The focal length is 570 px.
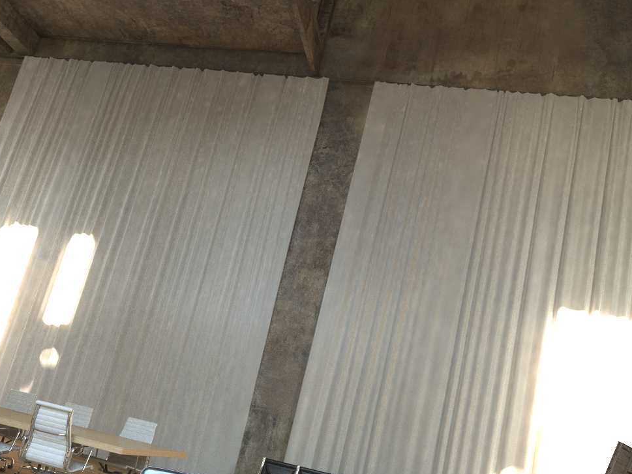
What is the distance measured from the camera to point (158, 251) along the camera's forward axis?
39.0 ft

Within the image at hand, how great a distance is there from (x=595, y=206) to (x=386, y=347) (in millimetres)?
4558

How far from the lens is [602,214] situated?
414 inches

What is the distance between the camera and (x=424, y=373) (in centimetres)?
993

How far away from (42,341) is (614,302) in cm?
1099

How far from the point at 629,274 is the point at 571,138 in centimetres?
283

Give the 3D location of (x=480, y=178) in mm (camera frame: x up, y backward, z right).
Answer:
(1087, -11183, 3130)

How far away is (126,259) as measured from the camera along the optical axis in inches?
471

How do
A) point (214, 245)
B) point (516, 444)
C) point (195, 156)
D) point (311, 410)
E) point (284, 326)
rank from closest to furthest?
point (516, 444) → point (311, 410) → point (284, 326) → point (214, 245) → point (195, 156)

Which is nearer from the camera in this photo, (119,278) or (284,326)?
(284,326)

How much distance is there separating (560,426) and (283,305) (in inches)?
212

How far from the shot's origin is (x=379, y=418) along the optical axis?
9725mm

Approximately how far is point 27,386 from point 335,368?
6316 millimetres

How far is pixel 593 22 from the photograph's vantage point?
12.2 meters

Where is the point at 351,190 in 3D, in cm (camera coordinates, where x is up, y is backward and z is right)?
(91, -1161, 70)

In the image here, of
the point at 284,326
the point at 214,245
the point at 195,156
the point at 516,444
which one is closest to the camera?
the point at 516,444

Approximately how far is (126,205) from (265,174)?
3.09 metres

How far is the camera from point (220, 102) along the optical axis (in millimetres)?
12998

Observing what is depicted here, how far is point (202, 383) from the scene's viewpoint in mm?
10586

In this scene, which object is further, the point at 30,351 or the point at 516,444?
the point at 30,351

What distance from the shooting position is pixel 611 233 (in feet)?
34.0

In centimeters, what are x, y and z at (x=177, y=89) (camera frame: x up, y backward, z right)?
(326, -1338, -309)

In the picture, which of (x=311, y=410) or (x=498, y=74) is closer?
(x=311, y=410)
